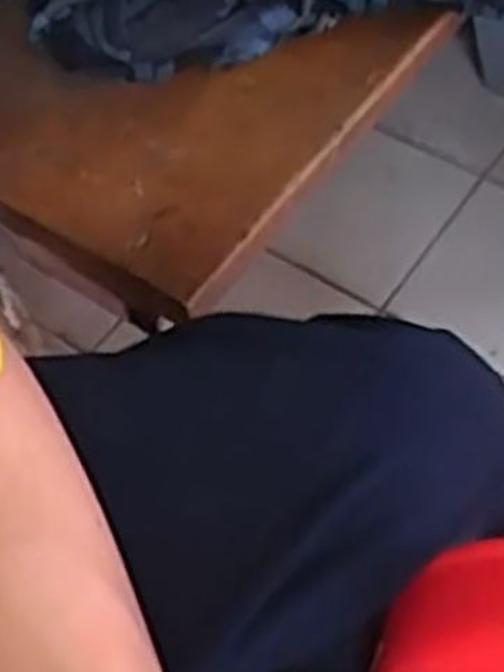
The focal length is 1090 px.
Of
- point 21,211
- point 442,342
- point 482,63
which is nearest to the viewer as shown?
point 442,342

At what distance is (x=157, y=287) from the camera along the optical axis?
1.896ft

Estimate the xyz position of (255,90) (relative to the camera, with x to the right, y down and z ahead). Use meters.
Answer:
(0.002, -0.151, 0.668)

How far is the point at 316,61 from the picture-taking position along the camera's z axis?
26.83 inches

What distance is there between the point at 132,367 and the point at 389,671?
0.14 m

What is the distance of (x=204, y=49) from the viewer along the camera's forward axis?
65.1cm

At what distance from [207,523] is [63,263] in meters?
0.30

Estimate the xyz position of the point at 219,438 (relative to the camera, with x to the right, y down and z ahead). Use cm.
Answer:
(-1.2, 3.6, 38.6)

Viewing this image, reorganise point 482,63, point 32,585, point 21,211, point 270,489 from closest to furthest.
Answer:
point 32,585
point 270,489
point 21,211
point 482,63

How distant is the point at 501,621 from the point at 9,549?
0.15 meters

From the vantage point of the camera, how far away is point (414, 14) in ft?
2.19

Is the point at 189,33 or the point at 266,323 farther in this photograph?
the point at 189,33

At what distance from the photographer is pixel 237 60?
0.68 meters

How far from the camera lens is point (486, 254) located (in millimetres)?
1130

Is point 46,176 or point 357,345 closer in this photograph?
point 357,345

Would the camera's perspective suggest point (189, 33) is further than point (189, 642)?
Yes

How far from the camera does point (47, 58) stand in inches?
26.35

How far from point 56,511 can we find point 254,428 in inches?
3.08

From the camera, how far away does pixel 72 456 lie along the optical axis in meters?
0.36

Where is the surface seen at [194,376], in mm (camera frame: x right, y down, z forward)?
(-21, 15, 402)

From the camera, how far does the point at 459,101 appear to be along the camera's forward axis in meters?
1.19

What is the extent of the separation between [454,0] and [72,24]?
234 mm

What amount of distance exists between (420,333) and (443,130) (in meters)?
0.83
